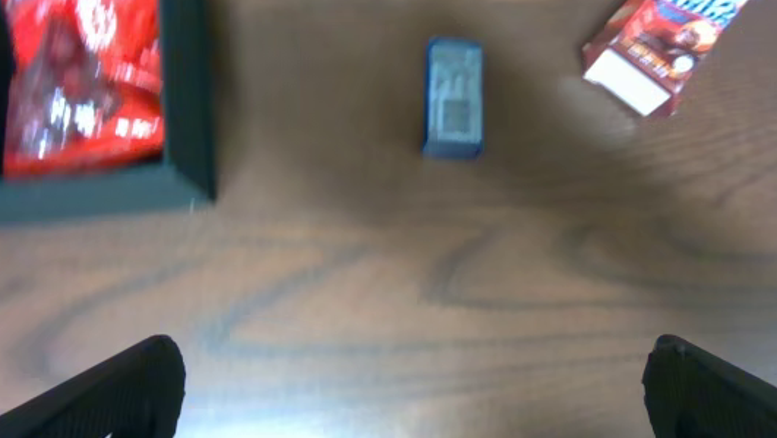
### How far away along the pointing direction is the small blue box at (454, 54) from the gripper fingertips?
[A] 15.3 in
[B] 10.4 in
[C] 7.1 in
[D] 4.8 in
[B]

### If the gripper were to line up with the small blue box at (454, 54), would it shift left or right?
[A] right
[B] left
[A]

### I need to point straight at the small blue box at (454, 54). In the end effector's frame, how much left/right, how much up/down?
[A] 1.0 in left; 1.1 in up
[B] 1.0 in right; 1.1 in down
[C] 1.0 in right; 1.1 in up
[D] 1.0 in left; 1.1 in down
[C]

